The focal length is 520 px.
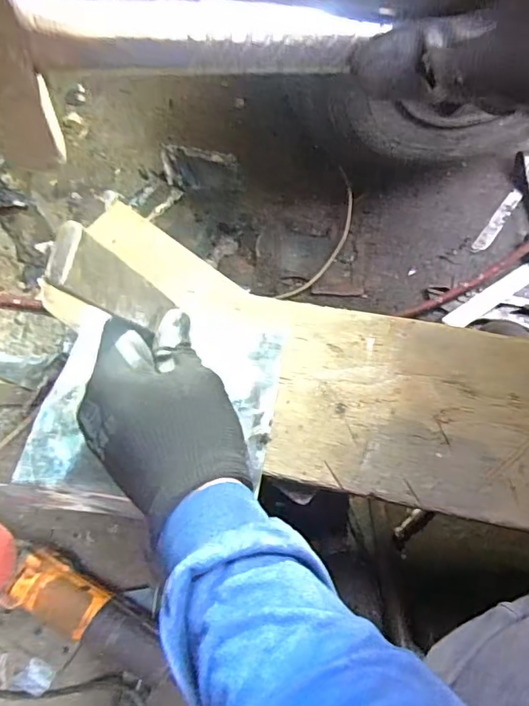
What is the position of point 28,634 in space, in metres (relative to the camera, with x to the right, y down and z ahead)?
(-0.267, 0.332, 0.654)

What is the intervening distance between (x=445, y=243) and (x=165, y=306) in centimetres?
54.3

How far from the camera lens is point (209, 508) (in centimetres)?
28.5

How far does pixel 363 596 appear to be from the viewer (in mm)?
632

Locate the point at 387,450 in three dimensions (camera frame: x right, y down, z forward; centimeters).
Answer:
(10.2, 7.9, 40.4)

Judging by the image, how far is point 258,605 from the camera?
0.240 metres

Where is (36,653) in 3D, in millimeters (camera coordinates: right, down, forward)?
(-260, 358, 655)

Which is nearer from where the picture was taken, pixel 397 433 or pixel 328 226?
pixel 397 433

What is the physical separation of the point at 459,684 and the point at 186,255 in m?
0.400

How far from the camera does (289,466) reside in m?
0.410

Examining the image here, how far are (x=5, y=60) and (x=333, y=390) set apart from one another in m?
0.300

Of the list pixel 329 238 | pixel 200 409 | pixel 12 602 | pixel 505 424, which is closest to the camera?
pixel 200 409

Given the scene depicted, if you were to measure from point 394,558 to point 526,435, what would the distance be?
12.69 inches

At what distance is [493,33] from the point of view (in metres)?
0.187

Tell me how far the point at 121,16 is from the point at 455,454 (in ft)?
1.141

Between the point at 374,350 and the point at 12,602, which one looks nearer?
the point at 374,350

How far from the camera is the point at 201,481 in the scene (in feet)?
0.990

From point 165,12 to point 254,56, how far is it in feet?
0.109

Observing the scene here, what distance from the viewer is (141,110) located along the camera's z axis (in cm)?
90.0

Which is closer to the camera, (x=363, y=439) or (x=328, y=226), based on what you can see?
(x=363, y=439)

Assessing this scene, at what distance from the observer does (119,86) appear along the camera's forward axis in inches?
35.72

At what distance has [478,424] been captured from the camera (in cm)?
40.2

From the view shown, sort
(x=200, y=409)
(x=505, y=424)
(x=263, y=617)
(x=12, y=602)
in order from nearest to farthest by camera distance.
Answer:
1. (x=263, y=617)
2. (x=200, y=409)
3. (x=505, y=424)
4. (x=12, y=602)
